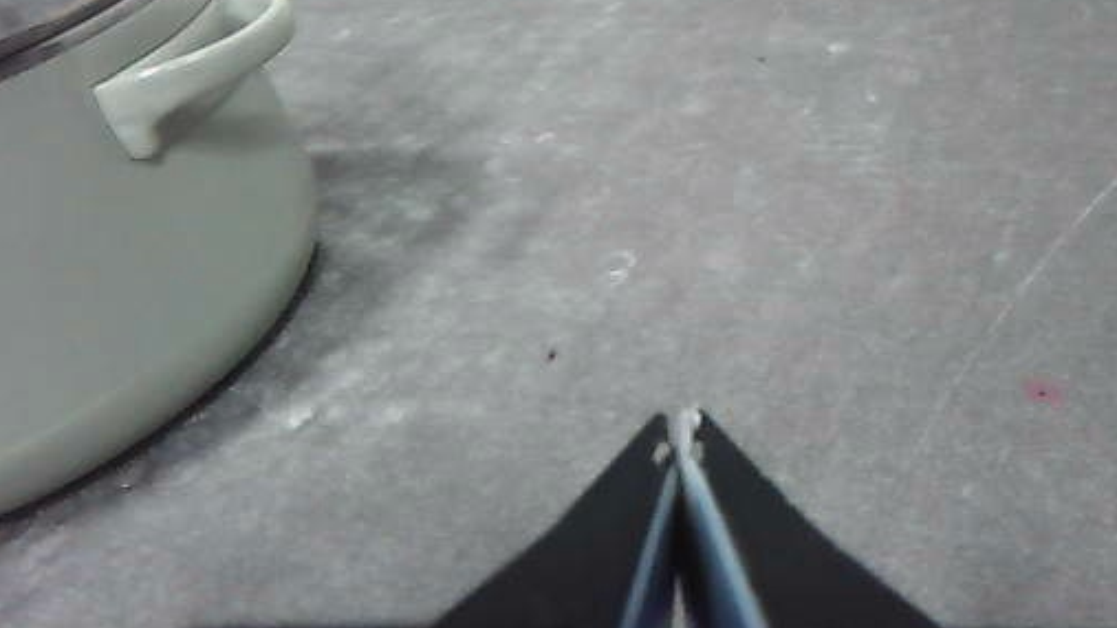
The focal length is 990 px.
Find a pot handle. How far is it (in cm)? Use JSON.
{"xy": [157, 89], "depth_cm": 28.2}
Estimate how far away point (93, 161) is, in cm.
28.2
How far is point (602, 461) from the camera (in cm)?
29.8
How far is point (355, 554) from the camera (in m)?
0.284
